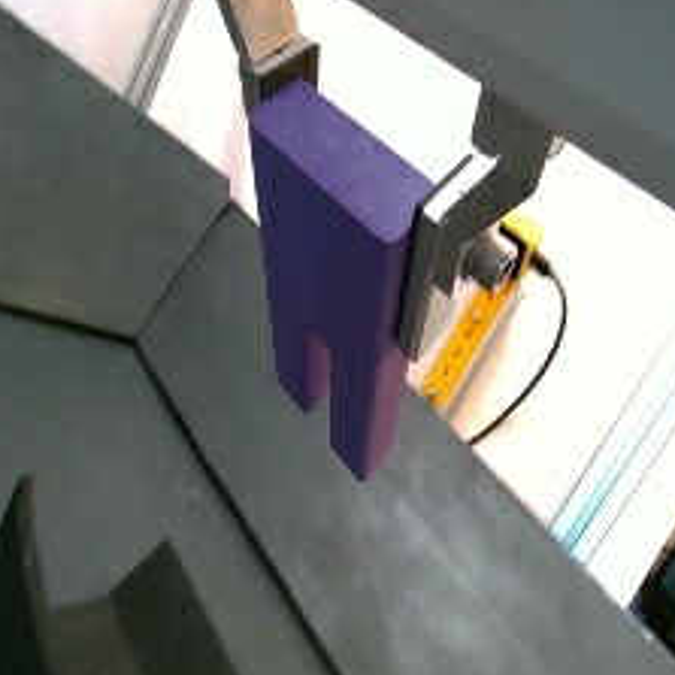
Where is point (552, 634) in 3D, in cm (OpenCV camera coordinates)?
(16.8, 17.4, 37.0)

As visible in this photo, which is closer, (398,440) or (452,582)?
(452,582)

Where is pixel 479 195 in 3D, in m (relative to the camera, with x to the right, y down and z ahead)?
(0.030, -0.023, 0.102)

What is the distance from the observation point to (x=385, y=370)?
0.141m

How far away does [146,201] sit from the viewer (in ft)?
1.778

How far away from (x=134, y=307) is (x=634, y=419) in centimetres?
51.7

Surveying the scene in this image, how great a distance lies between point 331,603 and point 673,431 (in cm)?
33.2

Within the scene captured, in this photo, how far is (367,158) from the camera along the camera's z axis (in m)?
0.122

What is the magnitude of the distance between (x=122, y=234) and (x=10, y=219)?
4.54 inches

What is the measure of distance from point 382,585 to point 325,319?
28.7 centimetres

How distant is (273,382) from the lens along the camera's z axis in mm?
488

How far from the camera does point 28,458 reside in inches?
12.12

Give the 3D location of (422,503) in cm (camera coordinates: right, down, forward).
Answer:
(7.5, 11.1, 42.4)

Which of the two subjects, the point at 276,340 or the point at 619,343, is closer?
the point at 276,340

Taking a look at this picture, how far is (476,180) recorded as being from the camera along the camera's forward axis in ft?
0.341

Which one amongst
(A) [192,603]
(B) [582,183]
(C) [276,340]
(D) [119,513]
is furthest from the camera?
(B) [582,183]

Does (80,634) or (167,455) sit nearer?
(80,634)

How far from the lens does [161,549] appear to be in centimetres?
27.8

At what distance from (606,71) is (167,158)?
58.6 centimetres

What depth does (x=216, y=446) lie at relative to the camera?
44.3 centimetres

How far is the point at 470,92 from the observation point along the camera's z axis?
2.052ft

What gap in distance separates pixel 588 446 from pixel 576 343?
3.28 inches

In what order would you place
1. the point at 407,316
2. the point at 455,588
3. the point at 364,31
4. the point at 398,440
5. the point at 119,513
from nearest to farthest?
the point at 407,316 < the point at 119,513 < the point at 455,588 < the point at 398,440 < the point at 364,31
